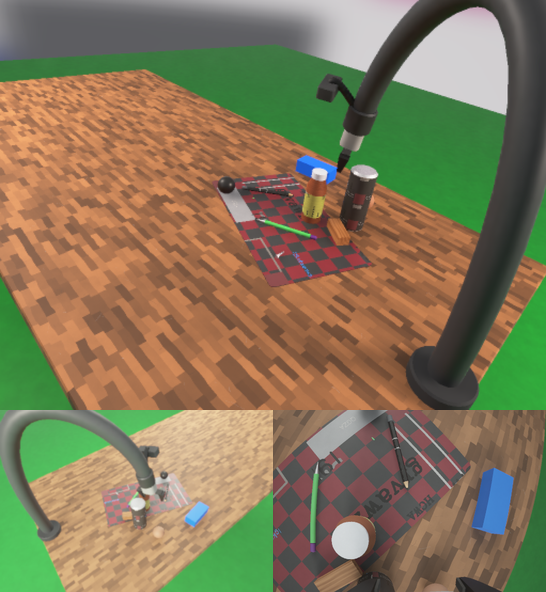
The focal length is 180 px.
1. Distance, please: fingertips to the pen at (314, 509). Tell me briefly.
Around 17.7 cm, I'd say.
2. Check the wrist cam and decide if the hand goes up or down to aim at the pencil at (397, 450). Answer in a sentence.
The answer is up.
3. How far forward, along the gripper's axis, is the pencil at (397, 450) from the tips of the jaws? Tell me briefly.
12.9 cm.
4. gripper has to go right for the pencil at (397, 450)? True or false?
false
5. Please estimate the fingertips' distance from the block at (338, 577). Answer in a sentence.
Distance is 13.5 cm.
